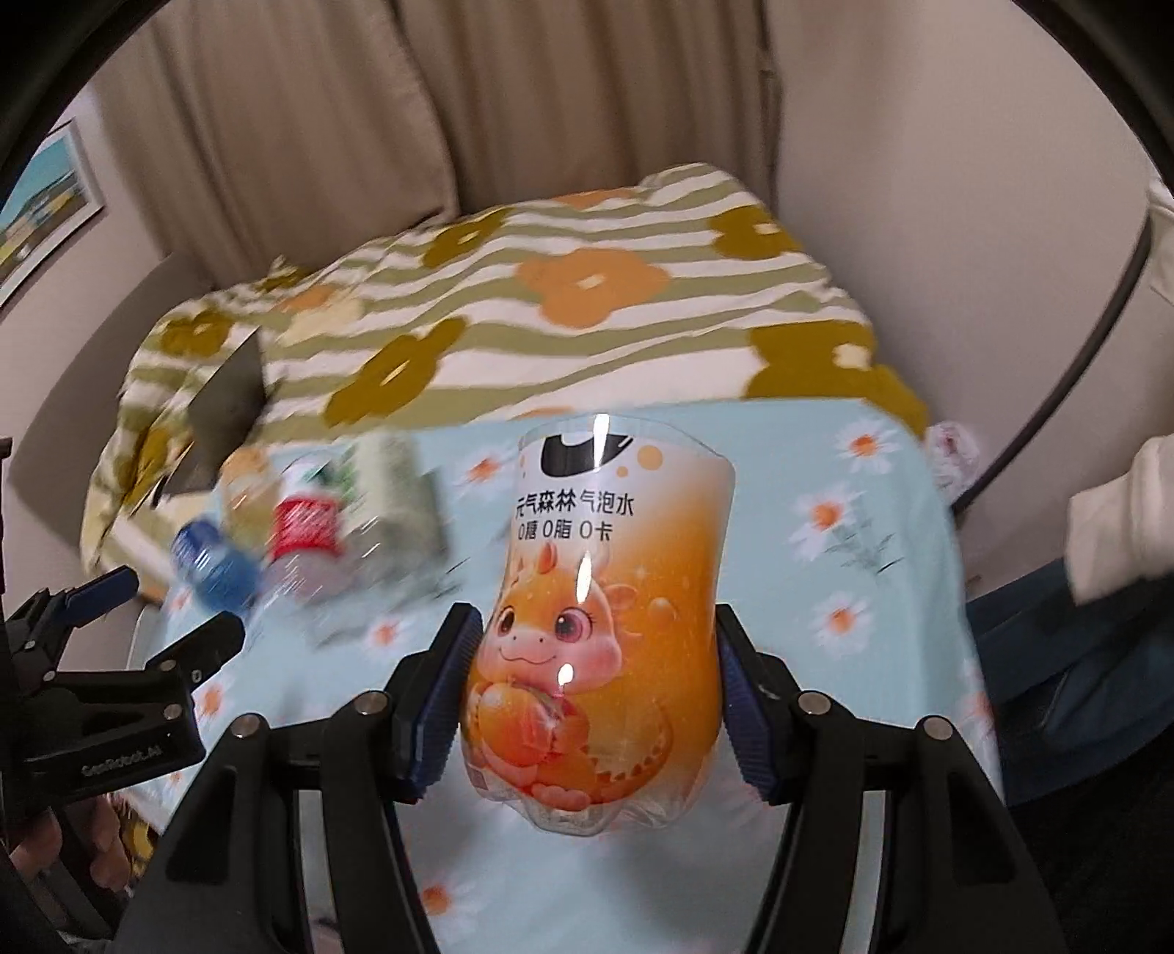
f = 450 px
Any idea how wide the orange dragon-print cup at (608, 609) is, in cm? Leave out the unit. 5
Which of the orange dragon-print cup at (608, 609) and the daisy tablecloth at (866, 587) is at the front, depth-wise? orange dragon-print cup
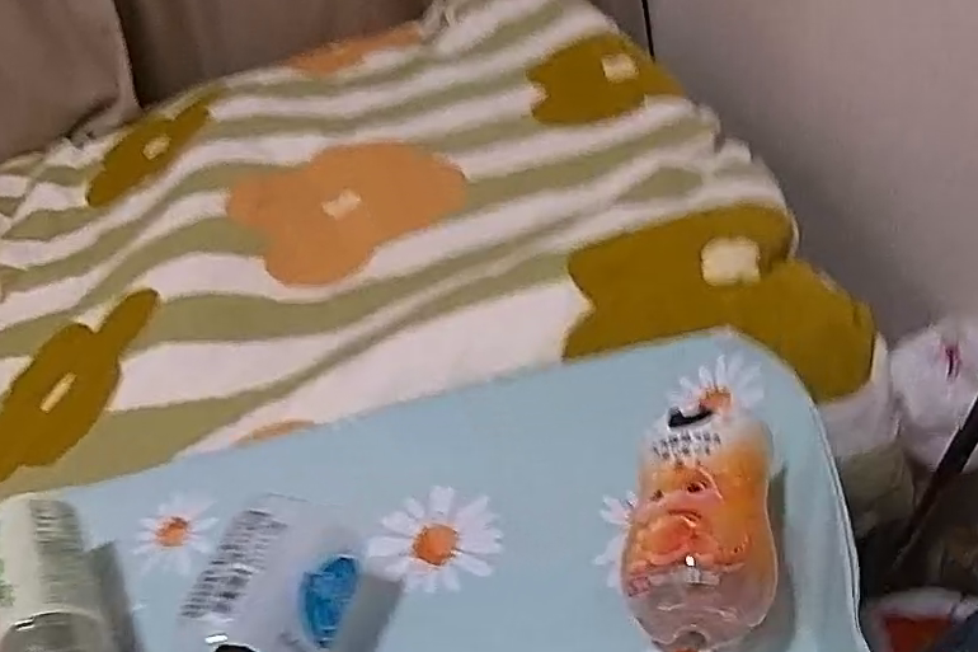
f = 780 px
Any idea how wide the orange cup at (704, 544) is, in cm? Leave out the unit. 5
